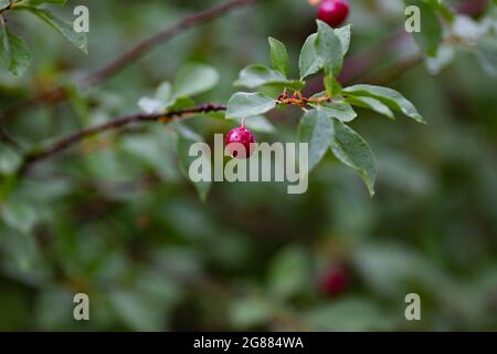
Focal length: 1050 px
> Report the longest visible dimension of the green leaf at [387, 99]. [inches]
Around 1.2 inches long.
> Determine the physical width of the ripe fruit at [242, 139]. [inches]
The ripe fruit at [242, 139]: about 0.4 inches.
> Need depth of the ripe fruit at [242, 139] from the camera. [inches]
Its depth is about 14.6 inches.
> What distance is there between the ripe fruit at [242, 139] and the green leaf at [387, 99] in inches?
Just about 2.1 inches.
